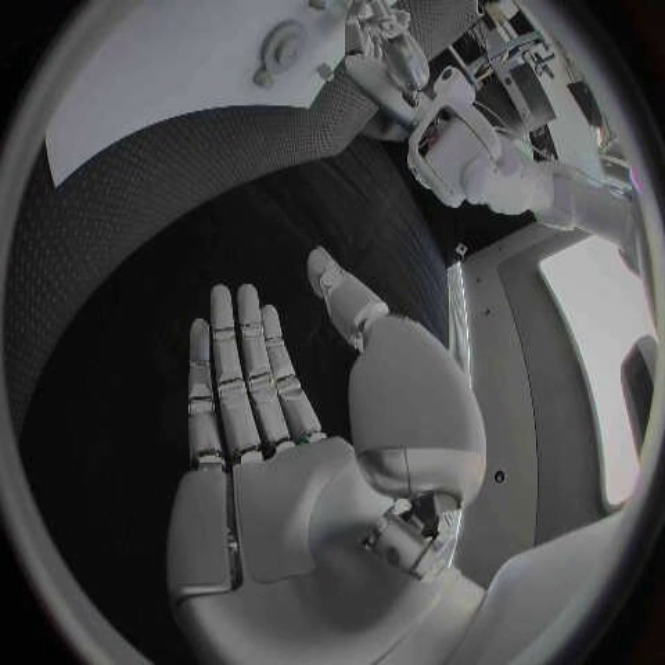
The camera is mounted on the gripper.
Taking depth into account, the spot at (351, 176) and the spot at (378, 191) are 0.46 m apart.
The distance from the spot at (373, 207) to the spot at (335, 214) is 0.59 m.
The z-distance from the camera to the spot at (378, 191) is 1.65 m.
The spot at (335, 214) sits 1.12 m from the camera.
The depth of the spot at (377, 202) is 1.57 m.
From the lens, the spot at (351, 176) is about 1.35 m away.
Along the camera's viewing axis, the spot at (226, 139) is 0.19 m out.
